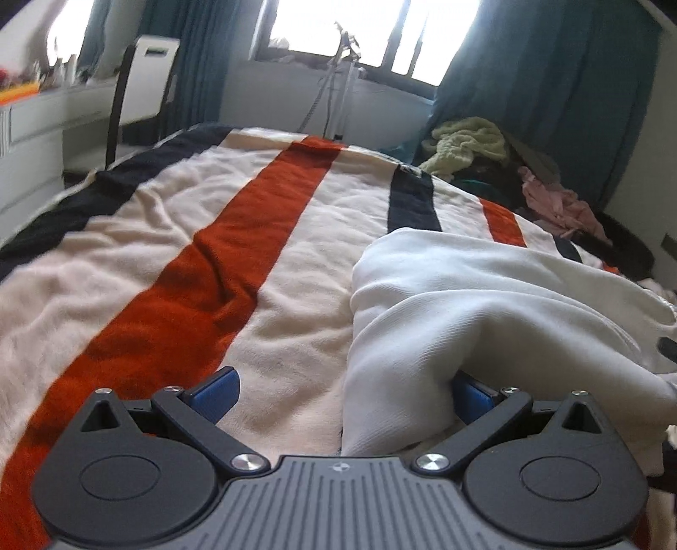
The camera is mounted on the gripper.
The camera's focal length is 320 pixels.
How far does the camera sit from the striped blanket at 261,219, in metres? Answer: 0.329 m
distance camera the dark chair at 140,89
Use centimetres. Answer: 83.6 cm
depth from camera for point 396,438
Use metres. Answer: 0.120 m
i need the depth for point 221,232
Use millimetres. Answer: 289 mm
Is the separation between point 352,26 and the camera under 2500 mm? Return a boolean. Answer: true
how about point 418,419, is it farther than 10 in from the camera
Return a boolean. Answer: false
